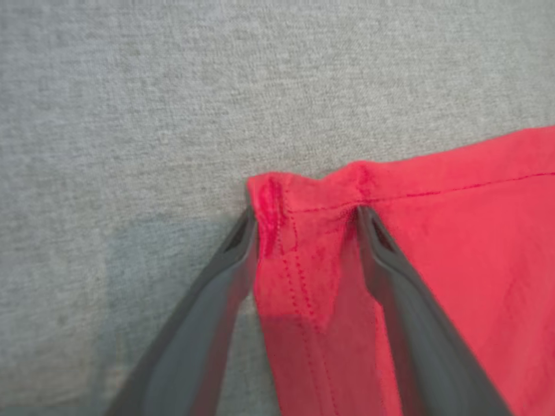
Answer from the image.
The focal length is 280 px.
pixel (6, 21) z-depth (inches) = 3.4
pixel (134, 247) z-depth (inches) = 3.4
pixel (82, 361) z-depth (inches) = 3.2
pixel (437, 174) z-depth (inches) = 4.3
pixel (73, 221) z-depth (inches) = 3.3
